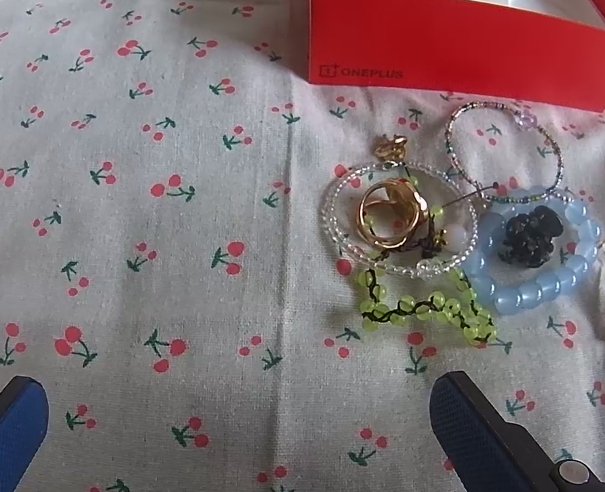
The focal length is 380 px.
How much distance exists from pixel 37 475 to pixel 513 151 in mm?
250

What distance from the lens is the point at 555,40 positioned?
0.178 meters

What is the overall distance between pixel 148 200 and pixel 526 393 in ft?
0.558

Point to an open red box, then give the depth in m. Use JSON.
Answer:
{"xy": [466, 47], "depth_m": 0.190}

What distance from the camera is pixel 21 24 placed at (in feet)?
0.740

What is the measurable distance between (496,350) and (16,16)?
33.7cm

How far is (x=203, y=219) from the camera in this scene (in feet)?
0.584

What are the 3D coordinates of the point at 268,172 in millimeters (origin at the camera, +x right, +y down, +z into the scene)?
(-14, -31, 190)

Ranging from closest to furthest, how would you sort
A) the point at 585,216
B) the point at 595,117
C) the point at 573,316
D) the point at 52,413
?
the point at 52,413, the point at 573,316, the point at 585,216, the point at 595,117

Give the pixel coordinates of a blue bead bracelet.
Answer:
[539, 285]

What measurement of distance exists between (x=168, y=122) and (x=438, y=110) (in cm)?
13.1

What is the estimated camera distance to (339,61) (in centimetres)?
20.3

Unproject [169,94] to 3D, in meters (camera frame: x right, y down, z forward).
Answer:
(-0.062, -0.073, 0.200)

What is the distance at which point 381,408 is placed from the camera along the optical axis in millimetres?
148

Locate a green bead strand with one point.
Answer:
(423, 309)

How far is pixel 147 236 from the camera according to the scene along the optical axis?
0.174 metres

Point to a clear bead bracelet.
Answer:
(332, 222)

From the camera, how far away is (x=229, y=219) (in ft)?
0.586

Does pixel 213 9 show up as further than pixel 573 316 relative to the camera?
Yes

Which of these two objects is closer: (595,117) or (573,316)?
(573,316)

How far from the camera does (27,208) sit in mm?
175

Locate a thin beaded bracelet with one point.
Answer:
(505, 150)
